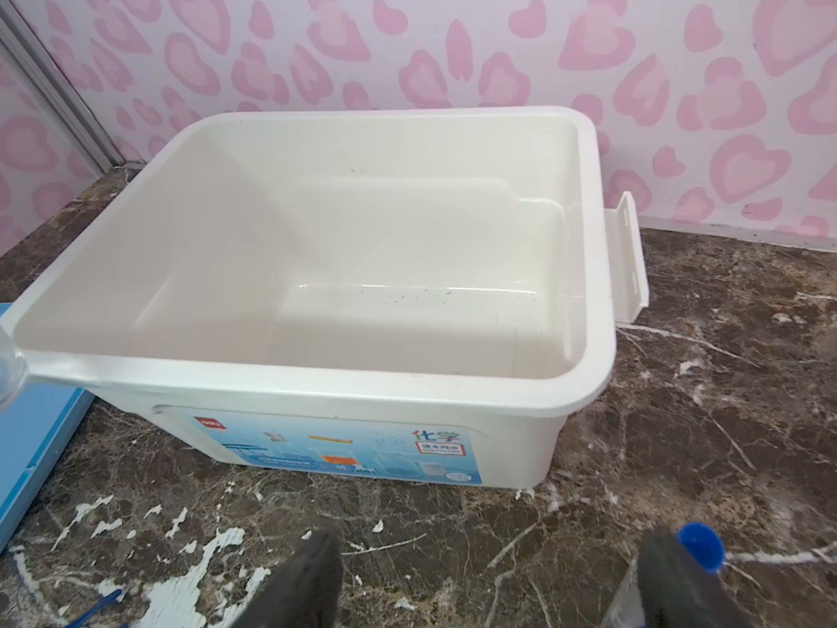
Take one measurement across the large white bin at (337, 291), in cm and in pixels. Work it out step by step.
Real size ≈ 35.0 cm
Opposite edges: (20, 297), (646, 297)
Size in pixels = 646 - 20 = 626 px
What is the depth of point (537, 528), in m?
0.315
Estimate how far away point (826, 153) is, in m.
0.433
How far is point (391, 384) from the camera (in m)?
0.195
